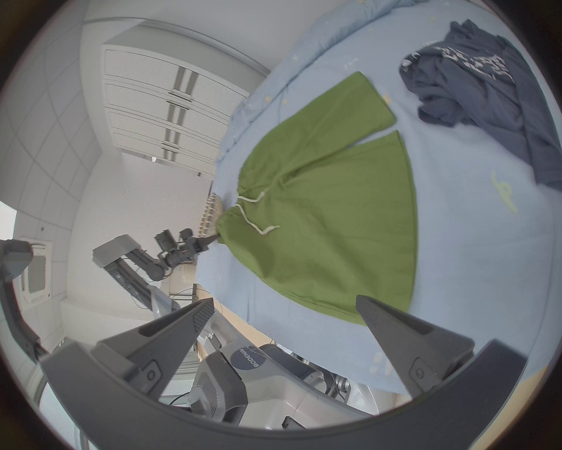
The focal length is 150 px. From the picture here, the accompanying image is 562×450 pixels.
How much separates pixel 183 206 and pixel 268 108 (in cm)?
322.5

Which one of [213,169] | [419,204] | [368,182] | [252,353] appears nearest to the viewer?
[419,204]

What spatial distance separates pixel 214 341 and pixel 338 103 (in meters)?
0.714

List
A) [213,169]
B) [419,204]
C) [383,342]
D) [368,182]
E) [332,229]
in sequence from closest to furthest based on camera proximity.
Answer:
[383,342] < [419,204] < [368,182] < [332,229] < [213,169]

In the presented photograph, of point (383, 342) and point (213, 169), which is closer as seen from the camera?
point (383, 342)

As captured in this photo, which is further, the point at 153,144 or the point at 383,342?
the point at 153,144

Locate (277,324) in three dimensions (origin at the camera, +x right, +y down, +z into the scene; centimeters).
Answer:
(-0.7, 20.2, 27.8)

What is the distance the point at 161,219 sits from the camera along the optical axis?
106.45 inches

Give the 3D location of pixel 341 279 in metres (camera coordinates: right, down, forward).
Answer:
(0.082, 0.074, 0.191)

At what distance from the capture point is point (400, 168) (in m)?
0.158

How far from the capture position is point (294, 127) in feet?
1.181

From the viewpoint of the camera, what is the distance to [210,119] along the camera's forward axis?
1.252 metres

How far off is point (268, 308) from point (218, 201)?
1.694 ft

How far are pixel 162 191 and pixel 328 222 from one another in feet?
12.247

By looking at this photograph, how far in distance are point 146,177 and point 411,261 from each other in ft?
13.200

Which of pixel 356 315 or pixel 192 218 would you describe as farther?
pixel 192 218

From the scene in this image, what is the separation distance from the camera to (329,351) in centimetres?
18.1

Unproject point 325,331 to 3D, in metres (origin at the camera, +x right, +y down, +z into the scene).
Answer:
(0.069, 0.162, 0.197)

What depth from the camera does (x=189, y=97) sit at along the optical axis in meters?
0.976

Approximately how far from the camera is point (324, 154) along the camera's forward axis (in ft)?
0.861

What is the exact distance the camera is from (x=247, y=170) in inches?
21.27

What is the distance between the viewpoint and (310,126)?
0.320 metres

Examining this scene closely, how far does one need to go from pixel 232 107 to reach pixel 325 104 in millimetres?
1289
